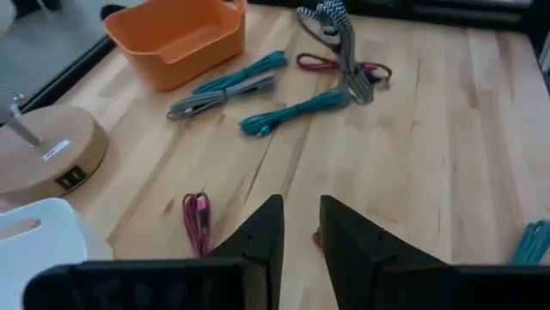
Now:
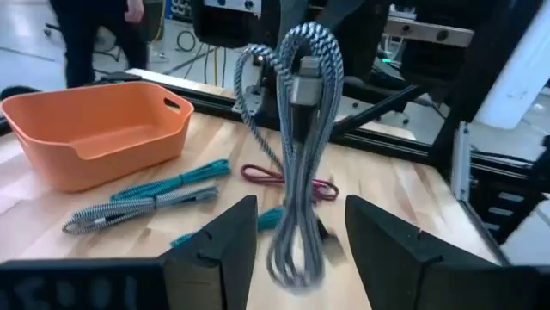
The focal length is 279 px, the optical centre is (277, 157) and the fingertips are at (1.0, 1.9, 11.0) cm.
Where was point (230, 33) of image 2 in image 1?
out of view
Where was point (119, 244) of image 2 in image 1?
[204, 125]
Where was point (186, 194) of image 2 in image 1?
[249, 84]
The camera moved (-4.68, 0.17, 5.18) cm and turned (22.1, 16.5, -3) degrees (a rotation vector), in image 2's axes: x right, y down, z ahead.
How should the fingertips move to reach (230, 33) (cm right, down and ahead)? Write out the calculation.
In image 1: out of view, so can't triangulate
Estimated depth ≈ 20.3 cm
Right of the camera = (x − centre x) × depth ÷ focal length = (230 − 277) × 20.3 ÷ 279 = -3.4 cm
Down from the camera = (y − centre y) × depth ÷ focal length = (33 − 157) × 20.3 ÷ 279 = -9.0 cm
Offset = (right, down, depth) − fingertips = (-3.4, -9.0, 20.3) − (1.0, 1.9, 11.0) = (-4.4, -10.9, 9.3) cm
Between the fingers? no
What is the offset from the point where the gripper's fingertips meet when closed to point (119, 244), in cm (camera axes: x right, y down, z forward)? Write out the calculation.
In image 1: (204, 125)
Lens distortion: small, but there's too little parallax to triangulate reliably
Estimated depth ≈ 28.7 cm
Right of the camera ≈ -16.5 cm
Down from the camera ≈ 9.0 cm
Offset = (right, down, depth) − fingertips = (-16.5, 9.0, 28.7) − (1.0, 1.9, 11.0) = (-17.5, 7.1, 17.7) cm
Between the fingers? no
